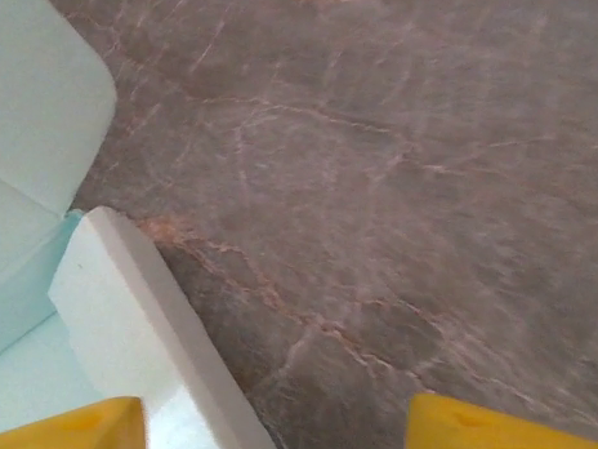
(1) Need depth of pixel (303, 284) from the camera. I need it in cm.
Solution: 15.9
(2) Need depth of pixel (352, 285) from the camera. I need it in cm.
Solution: 15.7
(3) Need depth of pixel (148, 263) from the camera. I need it in cm.
Solution: 14.1
